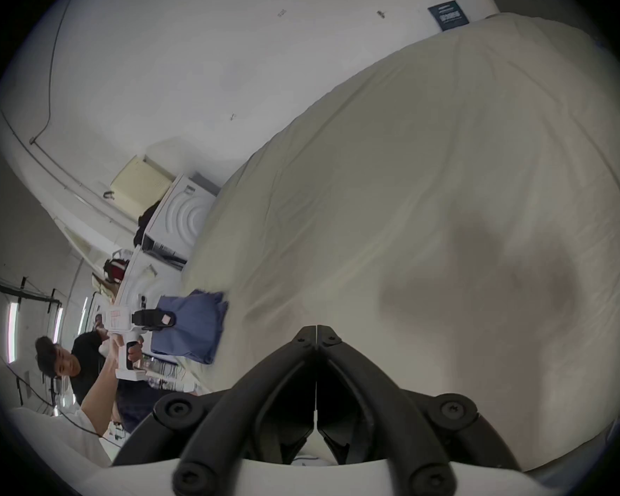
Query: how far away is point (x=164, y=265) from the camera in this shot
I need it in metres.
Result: I'd estimate 1.031 metres.
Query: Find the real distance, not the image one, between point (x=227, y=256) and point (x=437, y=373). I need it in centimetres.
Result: approx 55.8 centimetres
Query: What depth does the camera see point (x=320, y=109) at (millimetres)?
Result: Maybe 628 millimetres.
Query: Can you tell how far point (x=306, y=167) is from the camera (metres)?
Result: It's 0.440 metres away.
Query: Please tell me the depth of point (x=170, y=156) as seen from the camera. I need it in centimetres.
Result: Depth: 125.9 centimetres.
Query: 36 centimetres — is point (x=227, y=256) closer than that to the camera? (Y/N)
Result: N.
